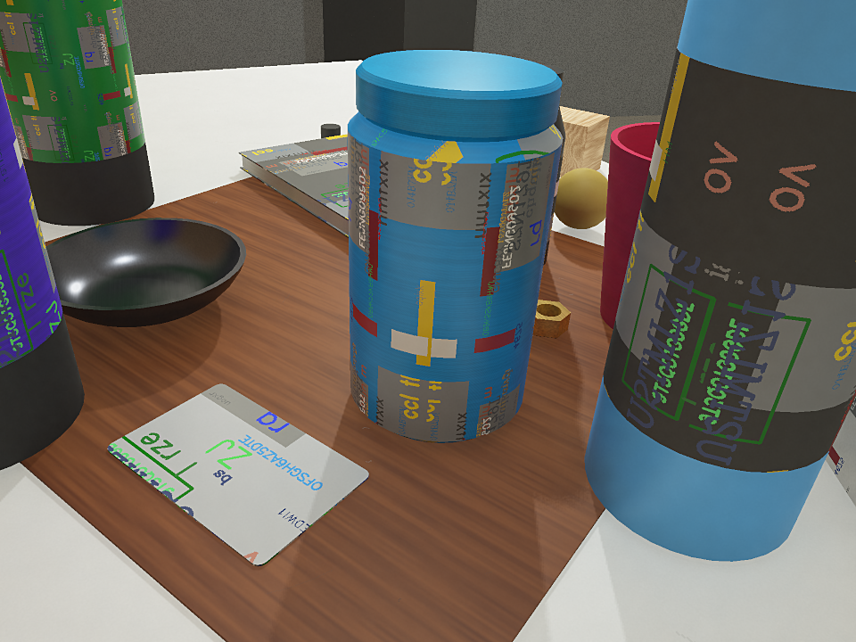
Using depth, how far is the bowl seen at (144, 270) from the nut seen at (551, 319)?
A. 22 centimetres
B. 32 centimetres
A.
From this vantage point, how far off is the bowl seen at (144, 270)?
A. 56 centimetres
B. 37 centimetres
B.
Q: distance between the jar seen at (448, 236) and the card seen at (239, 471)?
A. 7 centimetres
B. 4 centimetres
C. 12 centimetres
C.
